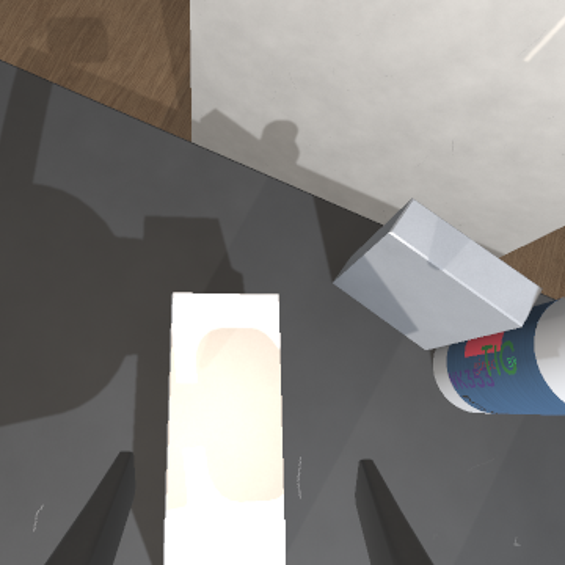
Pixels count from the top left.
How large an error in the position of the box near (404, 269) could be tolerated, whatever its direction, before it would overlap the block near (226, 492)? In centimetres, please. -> 5.6 cm
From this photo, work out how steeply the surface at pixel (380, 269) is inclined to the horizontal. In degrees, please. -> 90 degrees
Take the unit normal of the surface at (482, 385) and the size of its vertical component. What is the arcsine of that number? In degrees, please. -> 0 degrees
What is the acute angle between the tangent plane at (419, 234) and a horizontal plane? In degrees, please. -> 0 degrees
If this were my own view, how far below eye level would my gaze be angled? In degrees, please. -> 72 degrees
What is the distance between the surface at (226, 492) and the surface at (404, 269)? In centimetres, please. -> 11.9 cm
